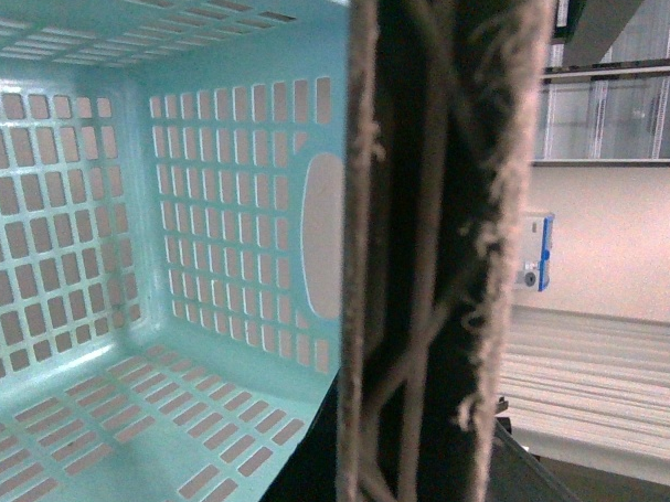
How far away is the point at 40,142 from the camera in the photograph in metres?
0.267

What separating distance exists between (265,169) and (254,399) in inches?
6.02

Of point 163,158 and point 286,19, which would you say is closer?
point 286,19

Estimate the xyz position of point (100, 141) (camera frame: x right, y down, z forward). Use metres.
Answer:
(-0.157, -0.074, 0.297)

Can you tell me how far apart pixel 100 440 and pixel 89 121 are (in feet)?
0.660

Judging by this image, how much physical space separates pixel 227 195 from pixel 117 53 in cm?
10.3

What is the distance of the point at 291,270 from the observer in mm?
284

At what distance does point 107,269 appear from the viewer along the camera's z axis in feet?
1.048

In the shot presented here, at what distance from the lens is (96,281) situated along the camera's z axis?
1.033 ft

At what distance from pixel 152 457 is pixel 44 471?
0.056 m

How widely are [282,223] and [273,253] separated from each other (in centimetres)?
2.3

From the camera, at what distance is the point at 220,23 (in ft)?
0.686

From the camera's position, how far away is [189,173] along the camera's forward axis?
306 millimetres

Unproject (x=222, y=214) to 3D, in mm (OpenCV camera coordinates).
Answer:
(-77, -25, 302)

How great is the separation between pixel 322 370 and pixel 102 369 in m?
0.165

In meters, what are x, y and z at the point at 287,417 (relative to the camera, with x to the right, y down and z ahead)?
(-0.030, 0.107, 0.282)

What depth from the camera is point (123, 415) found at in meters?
0.283

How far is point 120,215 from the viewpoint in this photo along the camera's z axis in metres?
0.319

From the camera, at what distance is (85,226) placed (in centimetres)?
30.1
